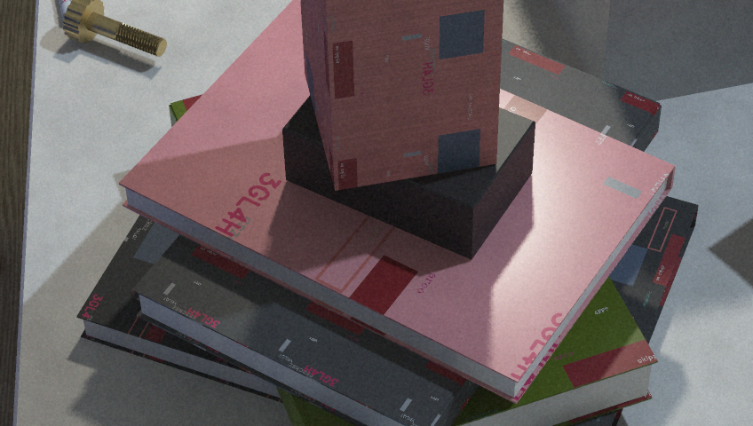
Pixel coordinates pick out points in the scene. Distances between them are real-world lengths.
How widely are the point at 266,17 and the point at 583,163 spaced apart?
9.44 inches

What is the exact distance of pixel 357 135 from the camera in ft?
2.663

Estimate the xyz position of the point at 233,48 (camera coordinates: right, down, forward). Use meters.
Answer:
(-0.073, -0.084, 1.046)

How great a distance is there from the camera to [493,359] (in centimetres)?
82.1

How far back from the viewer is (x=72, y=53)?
1045 mm

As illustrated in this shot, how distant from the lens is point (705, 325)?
927mm

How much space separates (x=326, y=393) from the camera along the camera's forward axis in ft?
2.760

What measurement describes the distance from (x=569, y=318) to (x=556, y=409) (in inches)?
1.67

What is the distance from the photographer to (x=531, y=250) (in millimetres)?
857

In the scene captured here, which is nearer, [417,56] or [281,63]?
[417,56]

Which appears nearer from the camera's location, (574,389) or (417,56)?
(417,56)

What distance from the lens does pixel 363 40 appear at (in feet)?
2.534

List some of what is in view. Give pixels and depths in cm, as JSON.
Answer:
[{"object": "bolt", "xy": [94, 22], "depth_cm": 103.7}]

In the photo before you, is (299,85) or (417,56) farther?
(299,85)

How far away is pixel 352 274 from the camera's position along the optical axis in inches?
33.47

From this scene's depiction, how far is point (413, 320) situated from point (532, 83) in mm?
159

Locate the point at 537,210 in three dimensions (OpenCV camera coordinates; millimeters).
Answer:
(69, -1, 871)

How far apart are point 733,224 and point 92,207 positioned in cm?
30.4
